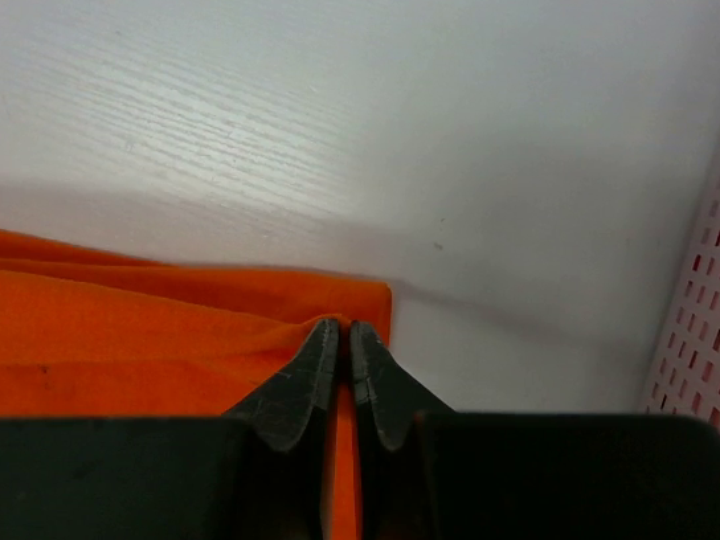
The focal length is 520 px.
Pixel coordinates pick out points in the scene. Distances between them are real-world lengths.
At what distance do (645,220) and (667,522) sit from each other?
216 mm

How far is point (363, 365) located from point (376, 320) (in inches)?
4.41

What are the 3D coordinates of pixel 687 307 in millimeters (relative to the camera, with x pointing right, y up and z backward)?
(126, -14, -203)

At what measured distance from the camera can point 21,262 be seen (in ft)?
0.699

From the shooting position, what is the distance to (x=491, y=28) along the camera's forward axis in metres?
0.204

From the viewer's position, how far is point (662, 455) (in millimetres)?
32

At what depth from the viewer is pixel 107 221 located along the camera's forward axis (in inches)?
8.49

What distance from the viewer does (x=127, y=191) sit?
21.4 centimetres

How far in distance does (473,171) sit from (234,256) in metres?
0.105

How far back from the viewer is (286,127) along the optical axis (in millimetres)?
210

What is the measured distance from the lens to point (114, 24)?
0.202m

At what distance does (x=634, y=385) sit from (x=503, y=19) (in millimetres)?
164

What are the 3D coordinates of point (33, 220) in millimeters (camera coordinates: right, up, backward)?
(-139, 21, -215)

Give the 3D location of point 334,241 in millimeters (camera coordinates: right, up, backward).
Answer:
(-11, 12, -218)

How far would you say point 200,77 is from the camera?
206 millimetres

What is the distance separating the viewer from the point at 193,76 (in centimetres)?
20.6

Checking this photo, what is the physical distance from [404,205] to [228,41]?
0.097 meters
